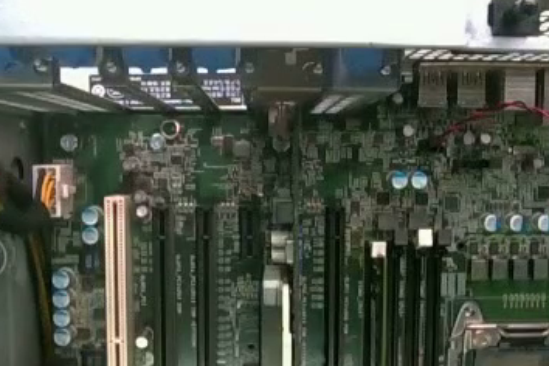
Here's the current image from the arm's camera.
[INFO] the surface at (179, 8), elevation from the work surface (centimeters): 15.7
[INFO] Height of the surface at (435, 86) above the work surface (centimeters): 2.5
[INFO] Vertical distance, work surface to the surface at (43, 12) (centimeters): 15.6
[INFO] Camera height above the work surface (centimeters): 29.6
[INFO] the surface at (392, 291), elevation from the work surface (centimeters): 0.0
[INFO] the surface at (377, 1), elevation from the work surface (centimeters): 15.8
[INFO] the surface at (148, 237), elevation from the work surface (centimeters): 0.0
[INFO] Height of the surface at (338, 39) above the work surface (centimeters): 15.7
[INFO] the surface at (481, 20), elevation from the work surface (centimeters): 15.7
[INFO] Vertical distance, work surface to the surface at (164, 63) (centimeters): 11.8
